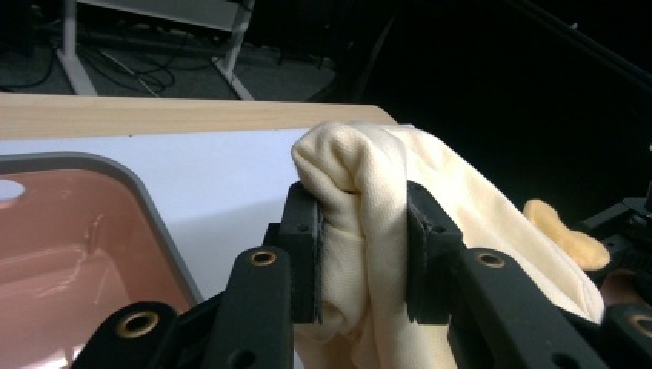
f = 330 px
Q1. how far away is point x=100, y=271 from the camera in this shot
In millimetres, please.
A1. 249 mm

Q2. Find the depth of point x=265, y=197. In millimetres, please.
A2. 389 mm

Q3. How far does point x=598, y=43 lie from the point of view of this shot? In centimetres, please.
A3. 103.6 cm

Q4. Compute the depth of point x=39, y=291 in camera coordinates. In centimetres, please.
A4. 22.6 cm

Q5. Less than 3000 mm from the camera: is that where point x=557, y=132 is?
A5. yes

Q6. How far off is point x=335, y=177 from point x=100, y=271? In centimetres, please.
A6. 24.2 cm

